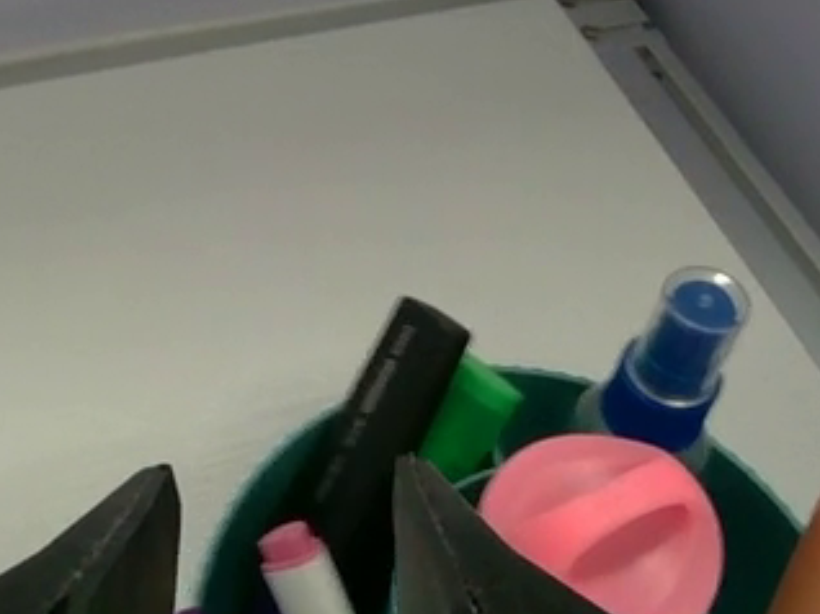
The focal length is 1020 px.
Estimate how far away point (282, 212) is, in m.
0.428
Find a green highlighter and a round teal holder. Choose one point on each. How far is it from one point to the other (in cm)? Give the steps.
Green highlighter: pixel (470, 421), depth: about 24.4 cm
Round teal holder: pixel (743, 504), depth: about 25.3 cm
Gap across the image: about 7.3 cm
Depth gap = 25.3 - 24.4 = 0.9 cm
Straight-line distance = sqrt(gap across the image^2 + depth gap^2) = sqrt(7.3^2 + 0.9^2) = 7.4 cm
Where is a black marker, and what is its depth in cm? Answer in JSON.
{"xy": [393, 406], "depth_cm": 24.3}
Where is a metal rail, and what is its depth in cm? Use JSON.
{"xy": [780, 220], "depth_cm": 45.4}
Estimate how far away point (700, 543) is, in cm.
17.3
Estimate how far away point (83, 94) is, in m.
0.471
